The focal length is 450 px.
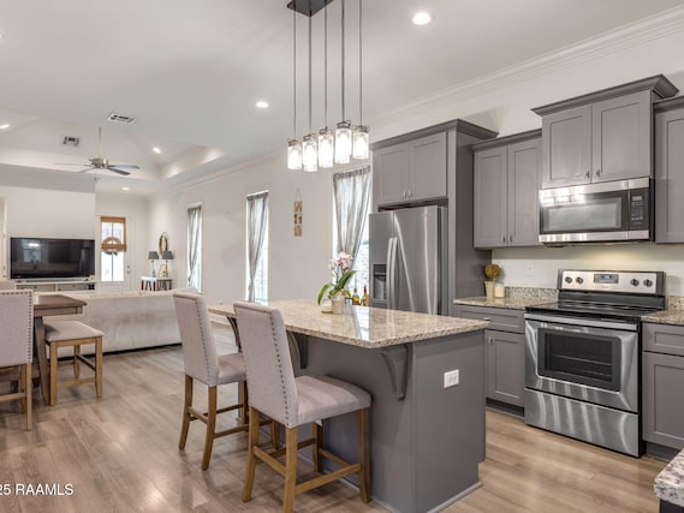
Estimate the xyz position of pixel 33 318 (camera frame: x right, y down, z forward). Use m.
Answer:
(-2.49, 0.50, 3.69)

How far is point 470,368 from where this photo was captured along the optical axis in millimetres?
2445

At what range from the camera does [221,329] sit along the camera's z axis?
25.5 feet

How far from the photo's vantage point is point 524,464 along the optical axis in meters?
2.78

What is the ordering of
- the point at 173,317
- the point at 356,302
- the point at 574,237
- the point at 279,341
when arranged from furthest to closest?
the point at 173,317, the point at 356,302, the point at 574,237, the point at 279,341

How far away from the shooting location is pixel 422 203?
4383 mm

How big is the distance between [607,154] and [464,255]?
4.53 feet

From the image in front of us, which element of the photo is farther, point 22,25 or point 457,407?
point 22,25

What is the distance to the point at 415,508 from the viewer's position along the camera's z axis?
7.17 feet

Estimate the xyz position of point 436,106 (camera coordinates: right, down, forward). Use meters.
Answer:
(1.00, -1.58, 4.72)

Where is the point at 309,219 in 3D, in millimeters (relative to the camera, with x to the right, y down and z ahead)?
(-462, -532, 6440)

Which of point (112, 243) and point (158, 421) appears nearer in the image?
point (158, 421)

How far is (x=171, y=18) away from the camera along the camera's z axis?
3242 mm

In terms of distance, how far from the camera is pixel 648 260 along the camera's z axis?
3.29 m

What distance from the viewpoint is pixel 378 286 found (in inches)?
180

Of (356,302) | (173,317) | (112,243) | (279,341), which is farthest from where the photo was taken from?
(112,243)

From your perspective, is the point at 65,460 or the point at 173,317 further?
the point at 173,317

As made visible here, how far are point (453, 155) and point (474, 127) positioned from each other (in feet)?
1.15

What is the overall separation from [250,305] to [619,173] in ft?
8.81

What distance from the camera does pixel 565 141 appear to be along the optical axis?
11.2ft

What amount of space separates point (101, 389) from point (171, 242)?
22.2 feet

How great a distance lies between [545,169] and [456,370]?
2002 millimetres

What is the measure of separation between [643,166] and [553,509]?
225 centimetres
